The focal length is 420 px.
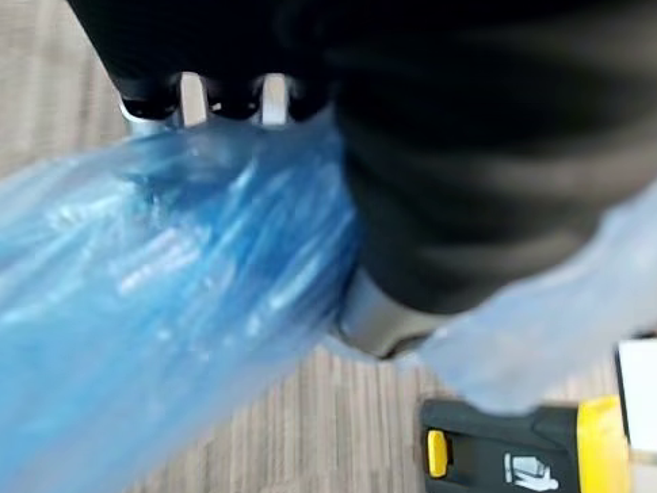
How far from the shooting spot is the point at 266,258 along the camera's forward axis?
3.73 inches

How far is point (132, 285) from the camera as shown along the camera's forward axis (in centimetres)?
8.7

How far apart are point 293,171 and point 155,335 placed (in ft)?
0.157

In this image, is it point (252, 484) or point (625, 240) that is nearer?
point (625, 240)

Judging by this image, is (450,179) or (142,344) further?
(142,344)

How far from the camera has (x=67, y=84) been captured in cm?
59.5

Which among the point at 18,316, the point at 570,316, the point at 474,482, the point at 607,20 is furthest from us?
the point at 474,482

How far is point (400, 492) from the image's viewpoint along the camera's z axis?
1.072 m

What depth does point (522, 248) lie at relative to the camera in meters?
0.070

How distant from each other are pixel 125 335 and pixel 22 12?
0.689 metres

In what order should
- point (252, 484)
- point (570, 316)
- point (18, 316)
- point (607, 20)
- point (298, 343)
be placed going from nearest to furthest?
point (607, 20)
point (18, 316)
point (298, 343)
point (570, 316)
point (252, 484)

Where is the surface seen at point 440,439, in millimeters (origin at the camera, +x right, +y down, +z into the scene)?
(320, 554, 1211)

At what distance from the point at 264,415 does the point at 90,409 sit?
0.770 m

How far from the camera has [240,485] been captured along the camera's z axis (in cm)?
73.4

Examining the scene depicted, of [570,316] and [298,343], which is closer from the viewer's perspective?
[298,343]

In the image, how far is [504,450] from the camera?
110.8cm

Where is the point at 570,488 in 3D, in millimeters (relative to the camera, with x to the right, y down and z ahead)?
(556, 558, 985)

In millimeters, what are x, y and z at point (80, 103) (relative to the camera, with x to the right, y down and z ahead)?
(-358, -206, 605)

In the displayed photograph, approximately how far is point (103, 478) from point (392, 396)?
1085mm

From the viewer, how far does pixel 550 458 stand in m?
1.029

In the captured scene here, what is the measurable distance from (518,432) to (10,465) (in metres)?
1.227

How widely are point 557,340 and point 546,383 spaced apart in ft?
0.057

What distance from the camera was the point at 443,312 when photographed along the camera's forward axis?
0.288 feet
